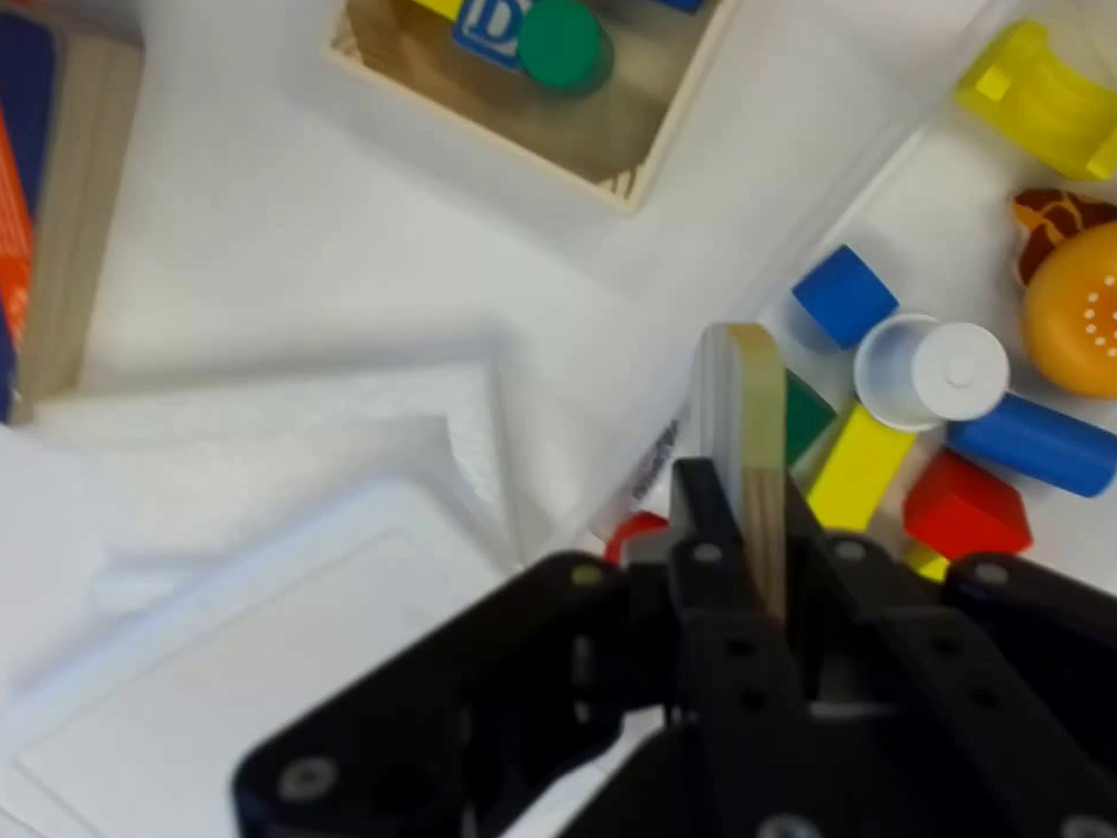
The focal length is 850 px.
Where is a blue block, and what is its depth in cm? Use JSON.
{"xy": [840, 292], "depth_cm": 33.5}
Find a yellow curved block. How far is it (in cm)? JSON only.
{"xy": [1079, 123], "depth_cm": 32.3}
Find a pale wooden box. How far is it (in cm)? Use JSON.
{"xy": [597, 137], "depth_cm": 36.3}
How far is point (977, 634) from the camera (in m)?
0.099
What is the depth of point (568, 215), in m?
0.376
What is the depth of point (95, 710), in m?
0.441
